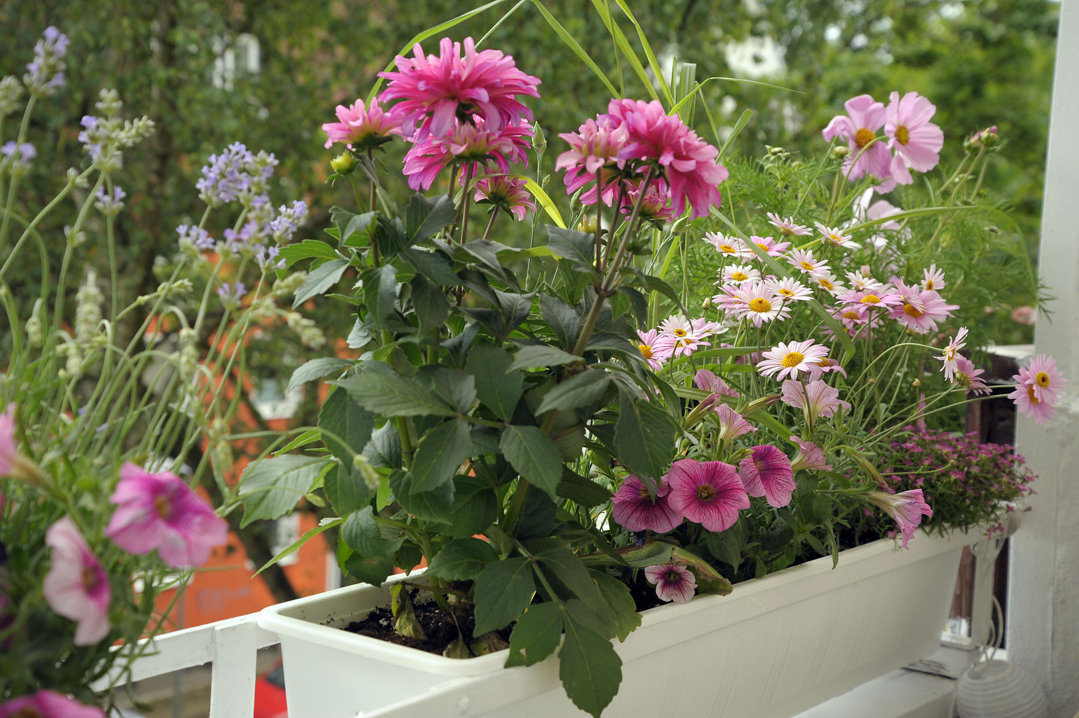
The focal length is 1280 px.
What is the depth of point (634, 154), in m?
0.84
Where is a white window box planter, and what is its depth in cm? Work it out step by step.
Location: (658, 657)
Endpoints: (286, 685), (944, 620)
Apparent size = sqrt((944 - 286)**2 + (685 - 620)**2) = 661 px
True size ~ 51.4 cm
Depth = focal length * true size / apparent size = 1280 * 51.4 / 661 = 99.5 cm
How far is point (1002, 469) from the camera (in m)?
1.28
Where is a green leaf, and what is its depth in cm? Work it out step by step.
Location: (394, 395)
Endpoints: (330, 382), (457, 413)
Apparent size = sqrt((457 - 330)**2 + (413 - 382)**2) = 131 px
True size ~ 8.2 cm
Depth = focal length * true size / apparent size = 1280 * 8.2 / 131 = 80.1 cm
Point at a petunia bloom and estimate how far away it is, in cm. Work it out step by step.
Location: (77, 583)
Endpoints: (58, 520), (95, 643)
Apparent size = sqrt((95 - 58)**2 + (643 - 520)**2) = 128 px
True size ~ 6.4 cm
Depth = focal length * true size / apparent size = 1280 * 6.4 / 128 = 64.0 cm
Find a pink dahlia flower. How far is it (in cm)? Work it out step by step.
Location: (457, 88)
Endpoints: (382, 91), (538, 83)
Apparent size = sqrt((538 - 382)**2 + (91 - 83)**2) = 156 px
True size ~ 10.4 cm
Depth = focal length * true size / apparent size = 1280 * 10.4 / 156 = 85.3 cm
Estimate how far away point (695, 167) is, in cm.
85.5
